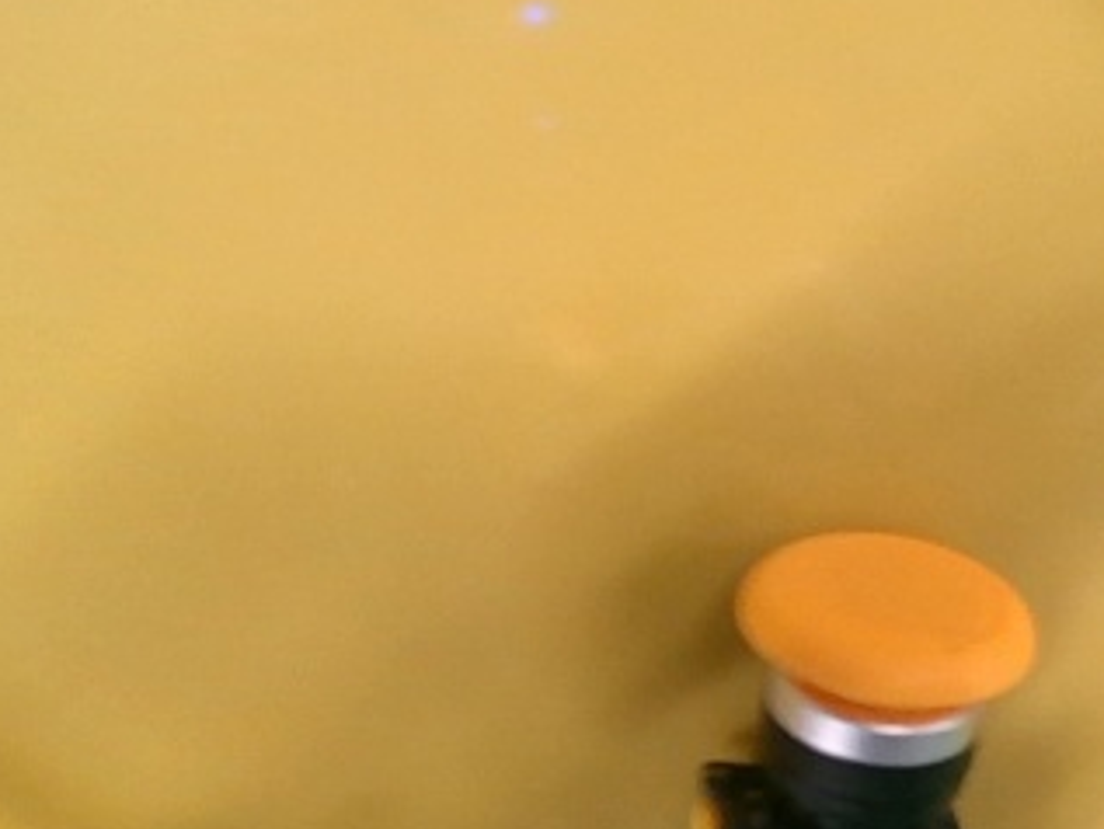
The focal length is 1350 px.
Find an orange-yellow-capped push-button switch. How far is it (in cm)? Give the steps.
Position in the image: (889, 621)
Edge pixels: (740, 625), (1032, 625)
Span in pixels = 1032 − 740 = 292 px
True span ≈ 3.8 cm
Distance = focal length × true span ÷ span in pixels = 1350 × 3.8 ÷ 292 = 17.6 cm
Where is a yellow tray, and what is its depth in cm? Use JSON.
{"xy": [485, 130], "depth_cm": 17.1}
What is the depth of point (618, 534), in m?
0.192
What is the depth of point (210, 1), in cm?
16.3
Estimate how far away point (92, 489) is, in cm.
18.2
